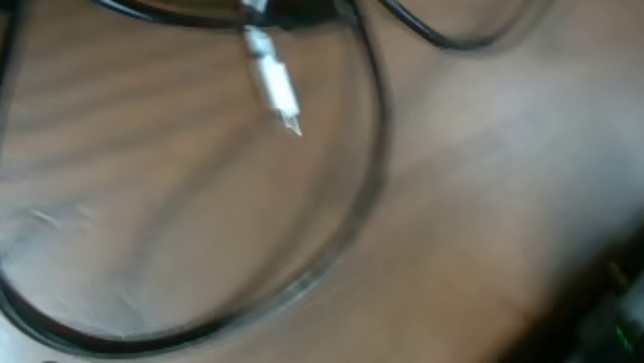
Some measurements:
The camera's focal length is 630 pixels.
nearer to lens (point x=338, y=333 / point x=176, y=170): point x=176, y=170
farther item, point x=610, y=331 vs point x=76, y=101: point x=610, y=331
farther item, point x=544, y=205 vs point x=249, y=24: point x=544, y=205
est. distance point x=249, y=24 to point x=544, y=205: 22.6 cm
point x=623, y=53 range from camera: 37.6 cm
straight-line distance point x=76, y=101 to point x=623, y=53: 32.8 cm
